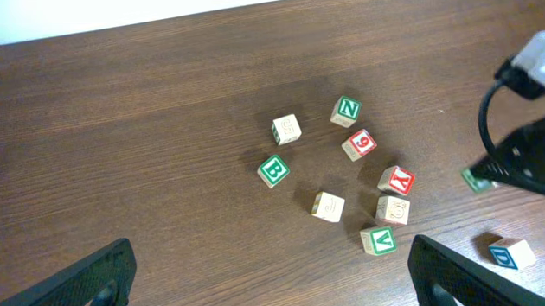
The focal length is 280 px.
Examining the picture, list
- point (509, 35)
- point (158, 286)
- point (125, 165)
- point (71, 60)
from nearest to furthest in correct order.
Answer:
point (158, 286), point (125, 165), point (71, 60), point (509, 35)

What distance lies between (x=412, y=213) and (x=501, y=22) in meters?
0.411

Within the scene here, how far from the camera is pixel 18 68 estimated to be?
39.3 cm

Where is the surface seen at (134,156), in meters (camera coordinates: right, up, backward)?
(-0.187, -0.004, -0.379)

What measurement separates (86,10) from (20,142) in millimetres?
199

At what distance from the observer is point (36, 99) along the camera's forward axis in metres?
0.385

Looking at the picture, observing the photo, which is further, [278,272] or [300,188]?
[300,188]

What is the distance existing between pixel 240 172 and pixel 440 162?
304mm

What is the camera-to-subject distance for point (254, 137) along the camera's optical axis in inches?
15.87

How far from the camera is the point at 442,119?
1.452 feet

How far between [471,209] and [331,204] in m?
0.225

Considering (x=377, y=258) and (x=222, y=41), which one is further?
(x=222, y=41)

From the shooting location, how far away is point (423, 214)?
39.8cm

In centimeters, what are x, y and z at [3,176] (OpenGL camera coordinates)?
(-34.1, -3.0, -35.6)

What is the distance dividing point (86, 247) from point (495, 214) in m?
0.565

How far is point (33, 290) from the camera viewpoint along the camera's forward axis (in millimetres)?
62

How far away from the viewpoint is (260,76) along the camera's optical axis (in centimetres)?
42.9

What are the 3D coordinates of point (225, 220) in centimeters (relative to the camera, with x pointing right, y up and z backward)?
(-6.2, -8.9, -37.0)

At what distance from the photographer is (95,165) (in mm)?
371

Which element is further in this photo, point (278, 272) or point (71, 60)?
point (71, 60)

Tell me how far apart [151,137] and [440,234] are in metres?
0.429

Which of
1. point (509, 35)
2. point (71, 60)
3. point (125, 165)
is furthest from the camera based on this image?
point (509, 35)

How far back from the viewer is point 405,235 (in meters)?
0.387
